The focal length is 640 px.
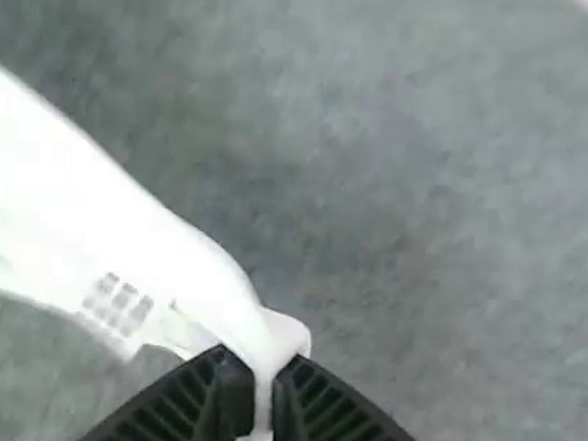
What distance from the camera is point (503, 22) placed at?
1.357ft

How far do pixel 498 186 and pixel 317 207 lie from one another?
0.122 meters

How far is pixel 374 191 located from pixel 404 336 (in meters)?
0.082

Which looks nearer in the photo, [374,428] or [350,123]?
[374,428]

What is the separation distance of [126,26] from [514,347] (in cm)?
27.8

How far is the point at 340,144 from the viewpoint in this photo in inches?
14.05

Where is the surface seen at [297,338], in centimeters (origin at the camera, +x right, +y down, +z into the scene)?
(0.1, 2.6, 14.0)

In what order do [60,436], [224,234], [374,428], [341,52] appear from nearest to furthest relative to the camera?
[374,428]
[60,436]
[224,234]
[341,52]

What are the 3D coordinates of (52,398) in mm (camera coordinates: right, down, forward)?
(-106, 78, 282)

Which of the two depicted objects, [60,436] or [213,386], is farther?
[60,436]

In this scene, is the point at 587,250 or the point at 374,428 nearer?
the point at 374,428

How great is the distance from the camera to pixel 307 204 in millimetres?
344

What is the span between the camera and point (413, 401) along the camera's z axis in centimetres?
34.7

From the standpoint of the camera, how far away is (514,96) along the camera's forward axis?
40.7 cm

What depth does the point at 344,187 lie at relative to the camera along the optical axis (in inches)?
13.92

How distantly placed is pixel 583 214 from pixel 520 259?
0.197ft

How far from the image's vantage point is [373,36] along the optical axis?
37.7 centimetres

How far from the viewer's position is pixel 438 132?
0.383 metres

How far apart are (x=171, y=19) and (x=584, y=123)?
0.272 meters

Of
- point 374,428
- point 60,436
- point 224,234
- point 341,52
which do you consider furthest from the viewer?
point 341,52

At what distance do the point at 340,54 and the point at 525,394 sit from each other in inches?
8.86

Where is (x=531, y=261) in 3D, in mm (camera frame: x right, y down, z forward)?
(146, 25, 392)

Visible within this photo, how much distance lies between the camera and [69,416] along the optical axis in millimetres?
283
